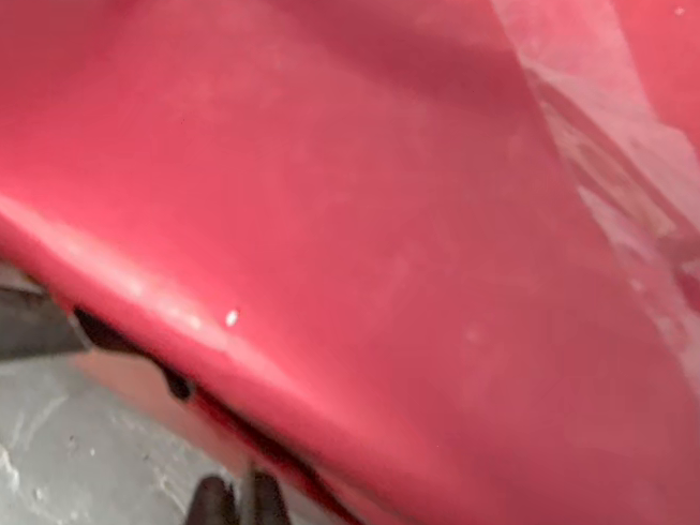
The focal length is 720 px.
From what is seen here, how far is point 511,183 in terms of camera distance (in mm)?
98

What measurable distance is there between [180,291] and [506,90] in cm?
5.2

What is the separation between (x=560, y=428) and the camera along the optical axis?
3.48 inches

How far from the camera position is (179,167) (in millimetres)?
89

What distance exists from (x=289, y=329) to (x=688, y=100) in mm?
66

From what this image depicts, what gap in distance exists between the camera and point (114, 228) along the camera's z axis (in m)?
0.09

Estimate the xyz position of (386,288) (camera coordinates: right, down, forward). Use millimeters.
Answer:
(4, 2, 90)

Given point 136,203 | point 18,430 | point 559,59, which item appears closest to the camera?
point 136,203

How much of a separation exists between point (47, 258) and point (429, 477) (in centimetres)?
4.8

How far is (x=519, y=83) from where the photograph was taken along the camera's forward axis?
105 millimetres

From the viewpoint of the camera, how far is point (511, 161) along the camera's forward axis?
0.10m

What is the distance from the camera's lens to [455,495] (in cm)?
8.5

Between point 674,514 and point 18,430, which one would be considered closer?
point 674,514

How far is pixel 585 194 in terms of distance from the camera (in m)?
0.10

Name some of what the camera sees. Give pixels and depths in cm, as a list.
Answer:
- paper [304,99]: 9.6 cm

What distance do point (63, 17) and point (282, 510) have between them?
6.6 centimetres

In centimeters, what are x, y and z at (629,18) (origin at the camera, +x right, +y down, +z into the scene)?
(4.1, -3.5, 11.2)

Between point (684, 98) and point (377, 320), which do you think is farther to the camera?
point (684, 98)
